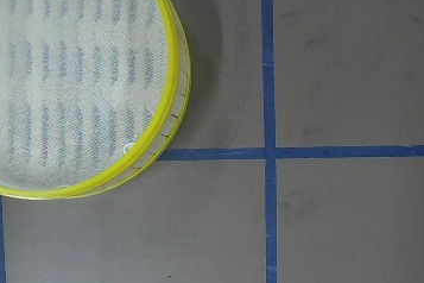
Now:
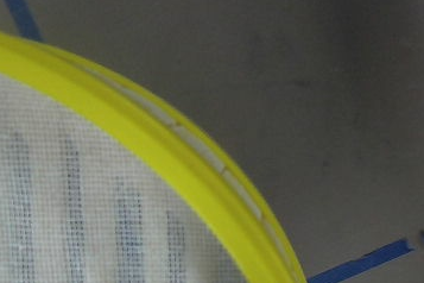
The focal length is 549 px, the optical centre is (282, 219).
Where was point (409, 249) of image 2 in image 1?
out of view
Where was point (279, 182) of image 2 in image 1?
[376, 74]
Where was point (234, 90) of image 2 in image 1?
[371, 6]
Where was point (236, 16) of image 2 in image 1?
out of view
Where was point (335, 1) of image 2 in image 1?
out of view
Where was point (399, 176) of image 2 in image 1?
out of view
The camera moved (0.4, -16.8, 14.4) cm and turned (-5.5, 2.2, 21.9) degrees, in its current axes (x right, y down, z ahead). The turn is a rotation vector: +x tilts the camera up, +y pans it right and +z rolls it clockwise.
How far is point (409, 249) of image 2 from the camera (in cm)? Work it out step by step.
In image 1: out of view, so can't triangulate
Depth ≈ 34.0 cm
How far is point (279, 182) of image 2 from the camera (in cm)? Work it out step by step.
In image 1: (376, 74)
Lens distortion: small
Corrected for the turn = (376, 74) rotated by (5.5, -2.2, -21.9) degrees = (285, -4)
Shift in y = -4 - 182 = -186 px
Pixels from centre = -4 - 219 = -223 px
Depth = (focal length · move down - pixels from centre · move ahead) / shift = (549 · (-16.8) - (-223) · 14.4) / (-186) = (-9223.2 - (-3211.2)) / (-186) = -6012 / (-186) = 32.3 cm
